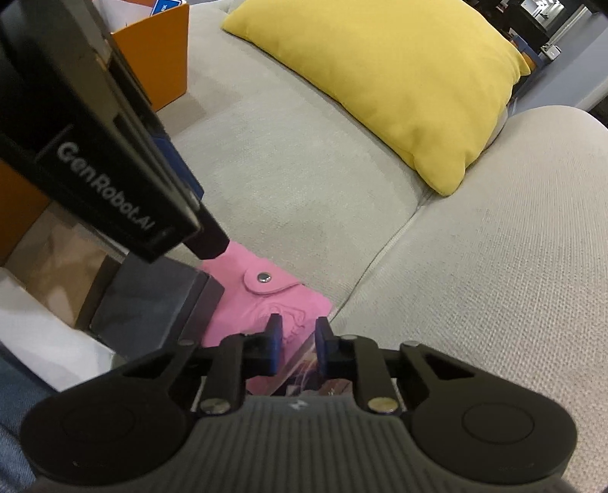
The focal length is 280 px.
(1) Estimate the camera's range to the surface at <192, 311>. In centimeters, please. Return JSON.
Solution: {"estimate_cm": 13.9}
(2) Compute the depth of the surface at <406, 471> in camera coordinates. In centimeters, please. Return JSON.
Solution: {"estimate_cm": 3.4}
(3) I want to know how far the surface at <303, 149> is from the camera. In centimeters, please. Return JSON.
Solution: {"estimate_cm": 28.9}
(4) Report the depth difference of the surface at <299, 54> with respect to the surface at <167, 116>. In centimeters, please. Return JSON.
Solution: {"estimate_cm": 4.4}
